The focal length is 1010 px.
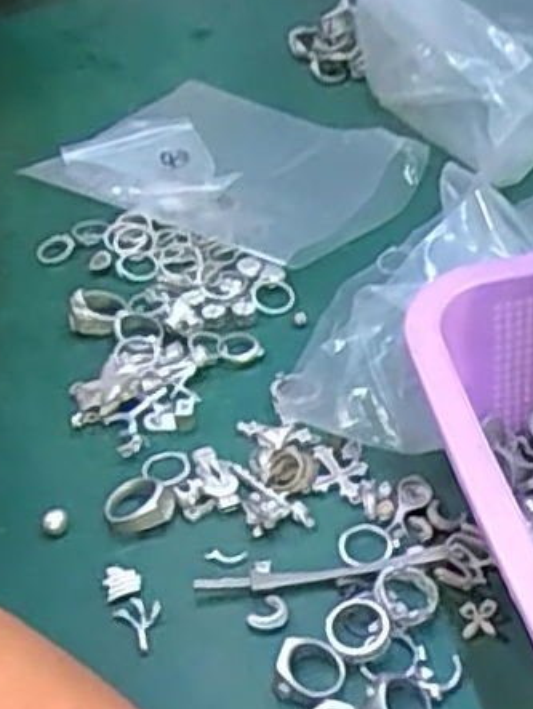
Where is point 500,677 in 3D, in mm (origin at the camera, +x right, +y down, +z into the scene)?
(82, 114, 344)

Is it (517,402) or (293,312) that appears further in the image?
(293,312)

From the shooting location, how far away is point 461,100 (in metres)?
0.619

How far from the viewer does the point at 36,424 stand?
45.2 centimetres

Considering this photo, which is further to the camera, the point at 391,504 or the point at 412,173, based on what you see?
the point at 412,173

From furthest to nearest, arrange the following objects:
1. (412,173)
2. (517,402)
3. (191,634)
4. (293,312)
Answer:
(412,173), (293,312), (517,402), (191,634)

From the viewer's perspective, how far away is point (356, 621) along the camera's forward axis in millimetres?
362

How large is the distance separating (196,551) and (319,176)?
27.7cm

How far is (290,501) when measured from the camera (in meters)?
0.408

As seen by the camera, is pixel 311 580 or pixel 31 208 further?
pixel 31 208

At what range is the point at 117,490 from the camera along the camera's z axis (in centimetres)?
41.5

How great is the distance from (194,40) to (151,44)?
0.040m

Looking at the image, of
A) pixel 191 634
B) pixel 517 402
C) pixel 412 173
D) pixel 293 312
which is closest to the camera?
pixel 191 634

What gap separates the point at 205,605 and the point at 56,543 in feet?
0.227

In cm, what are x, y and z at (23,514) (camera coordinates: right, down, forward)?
(-9.9, 6.5, 41.3)

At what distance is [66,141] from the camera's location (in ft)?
2.073

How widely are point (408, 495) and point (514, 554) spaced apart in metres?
0.115

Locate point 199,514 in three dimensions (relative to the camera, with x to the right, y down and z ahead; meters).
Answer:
(-0.027, 0.065, 0.408)

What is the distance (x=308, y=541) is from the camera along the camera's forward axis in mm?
396

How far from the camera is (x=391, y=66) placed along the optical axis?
655 mm

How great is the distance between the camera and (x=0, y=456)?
444 millimetres

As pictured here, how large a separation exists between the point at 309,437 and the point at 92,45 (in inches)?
16.44

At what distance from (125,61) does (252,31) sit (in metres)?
0.107
